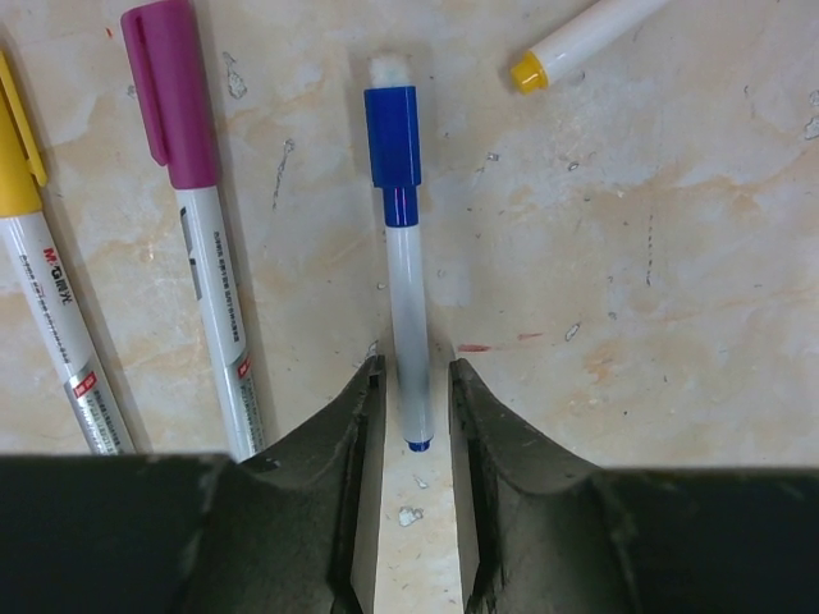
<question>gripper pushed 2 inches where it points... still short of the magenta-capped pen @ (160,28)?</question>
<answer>No.</answer>
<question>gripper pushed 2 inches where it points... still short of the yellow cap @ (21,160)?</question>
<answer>No.</answer>
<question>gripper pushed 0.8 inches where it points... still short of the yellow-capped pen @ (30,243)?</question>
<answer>No.</answer>
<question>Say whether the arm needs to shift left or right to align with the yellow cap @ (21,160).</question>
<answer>left</answer>
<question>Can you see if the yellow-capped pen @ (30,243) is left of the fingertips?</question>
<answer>Yes.</answer>
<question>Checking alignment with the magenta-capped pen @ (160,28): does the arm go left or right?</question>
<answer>left</answer>
